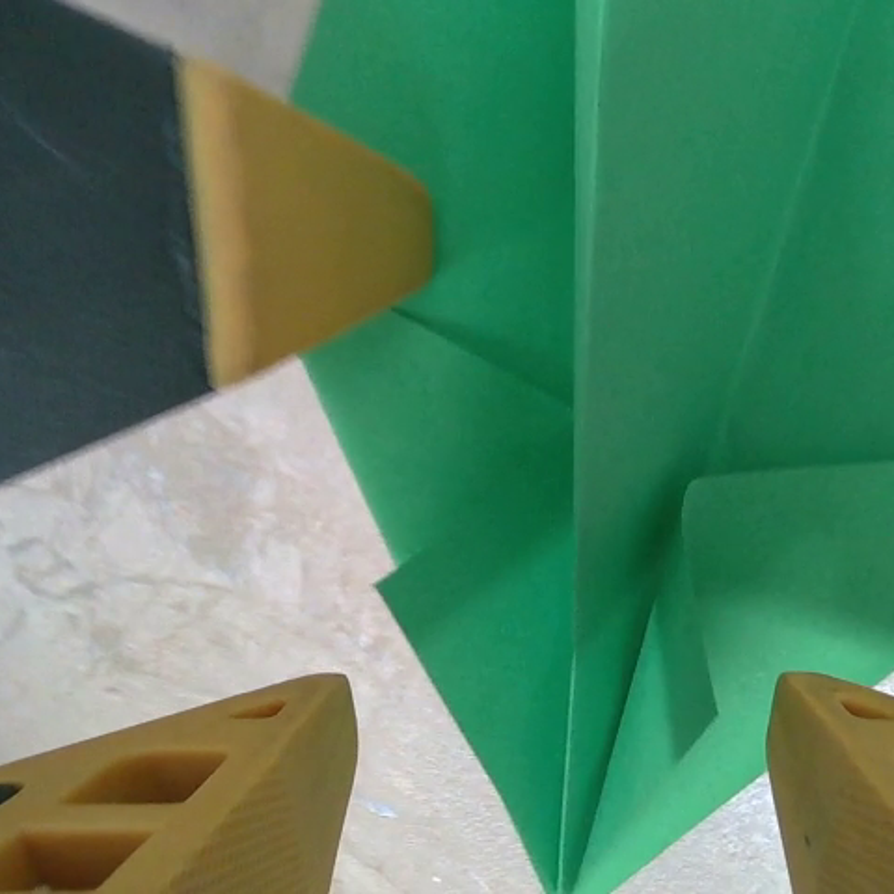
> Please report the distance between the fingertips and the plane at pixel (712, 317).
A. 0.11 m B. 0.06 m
B.
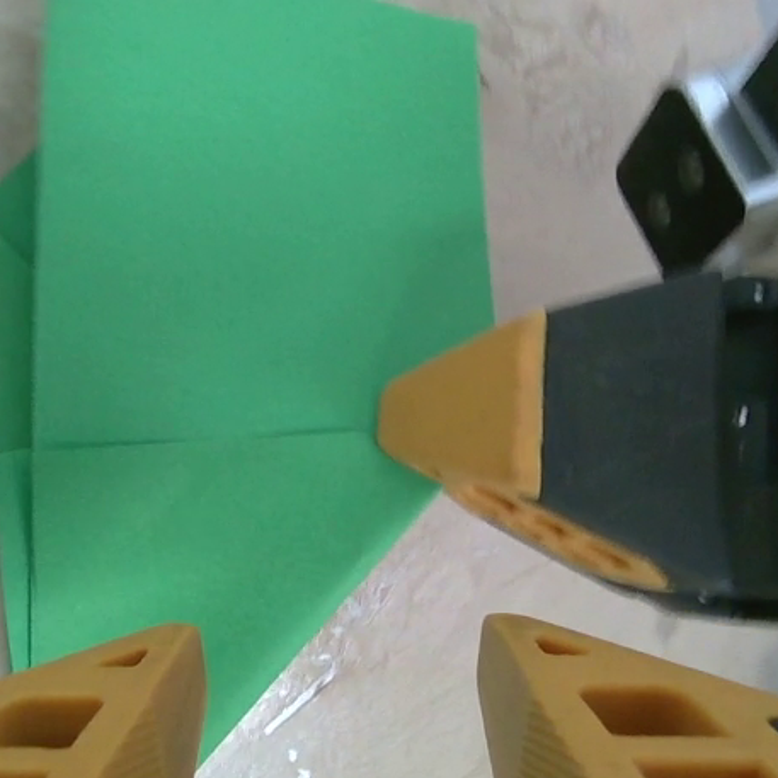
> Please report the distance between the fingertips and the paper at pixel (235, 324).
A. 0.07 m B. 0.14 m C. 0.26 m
A.
